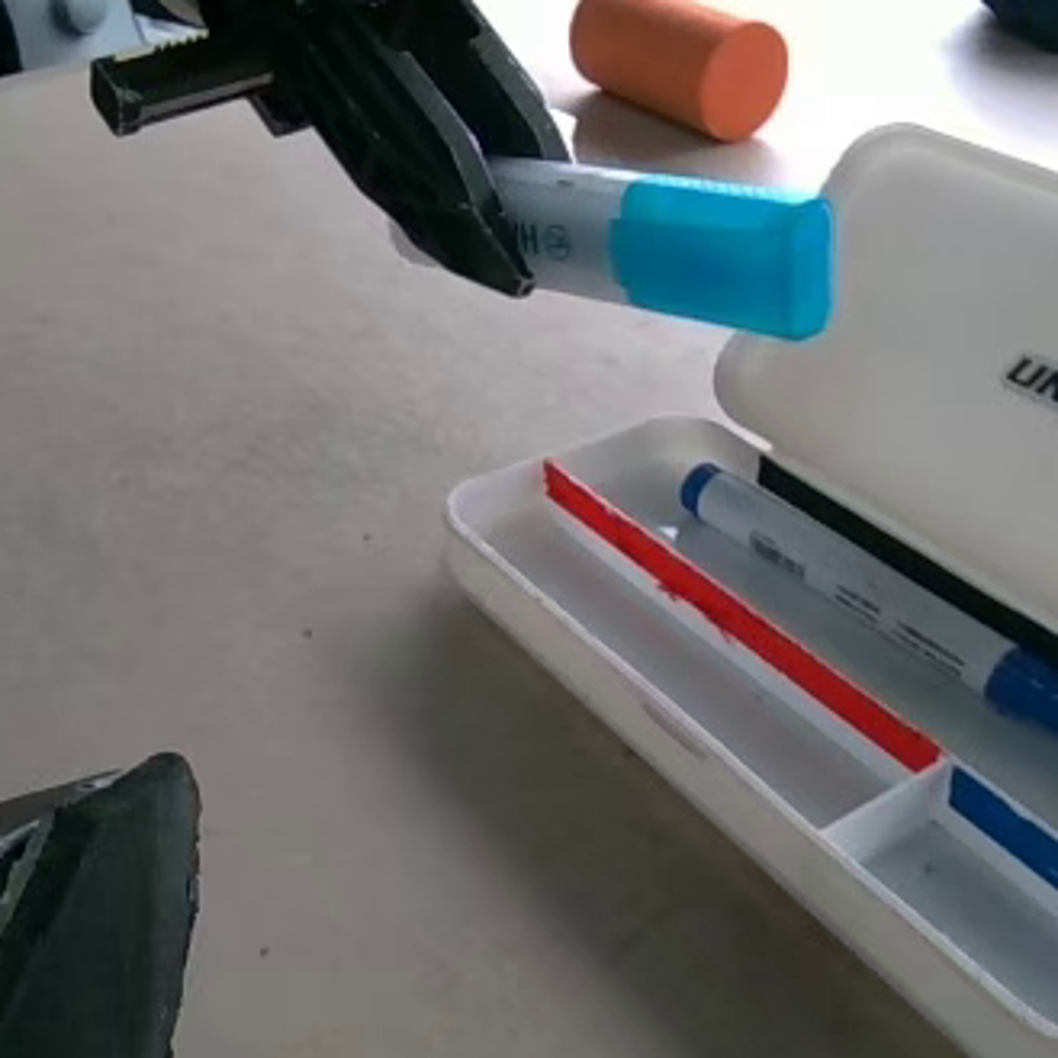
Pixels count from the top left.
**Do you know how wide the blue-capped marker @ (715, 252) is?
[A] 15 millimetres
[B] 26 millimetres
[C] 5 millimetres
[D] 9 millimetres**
B

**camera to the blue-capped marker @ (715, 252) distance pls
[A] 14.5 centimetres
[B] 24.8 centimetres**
B

